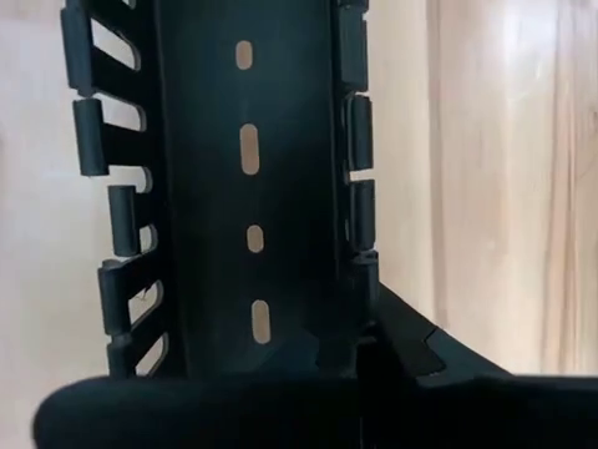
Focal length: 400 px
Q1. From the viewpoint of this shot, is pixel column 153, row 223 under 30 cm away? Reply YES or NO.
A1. YES.

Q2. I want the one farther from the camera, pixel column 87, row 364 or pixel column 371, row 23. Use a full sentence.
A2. Comparing pixel column 87, row 364 with pixel column 371, row 23, the object at greater depth is pixel column 371, row 23.

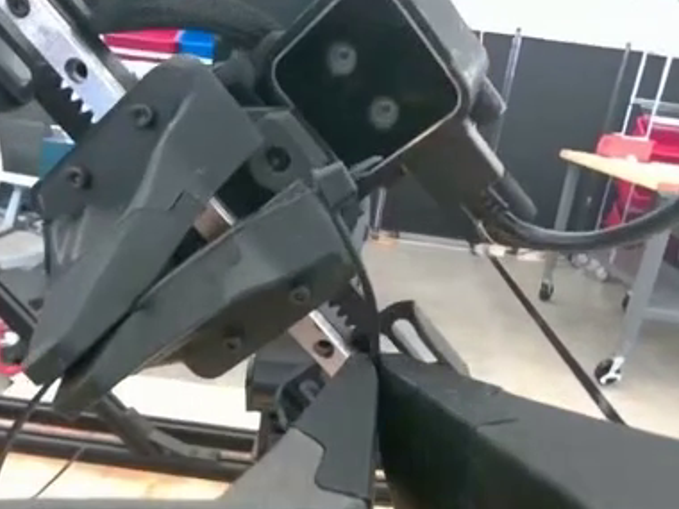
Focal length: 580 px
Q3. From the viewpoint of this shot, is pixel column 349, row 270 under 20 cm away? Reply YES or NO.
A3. YES.

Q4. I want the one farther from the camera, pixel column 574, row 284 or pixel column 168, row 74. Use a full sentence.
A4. Comparing pixel column 574, row 284 with pixel column 168, row 74, the object at greater depth is pixel column 574, row 284.

